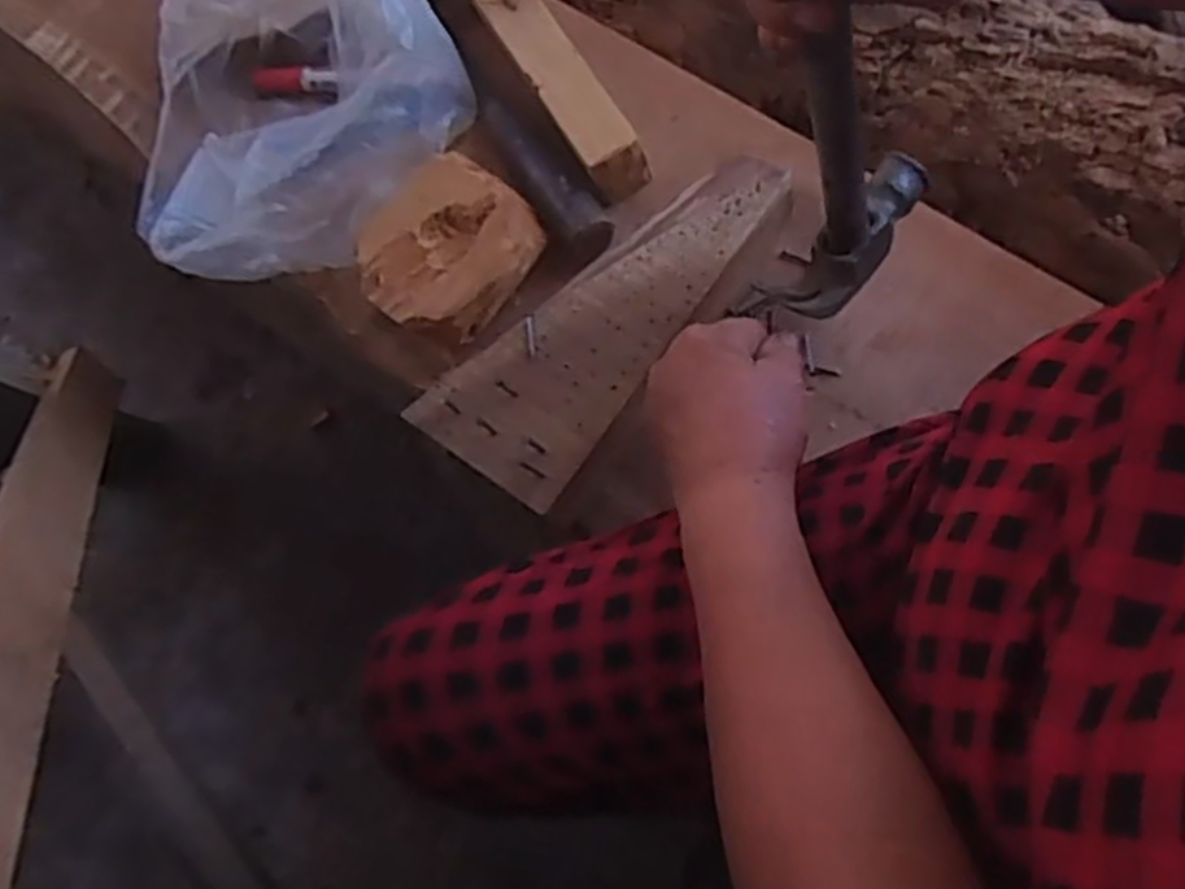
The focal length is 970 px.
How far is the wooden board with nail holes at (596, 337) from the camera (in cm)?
54.6
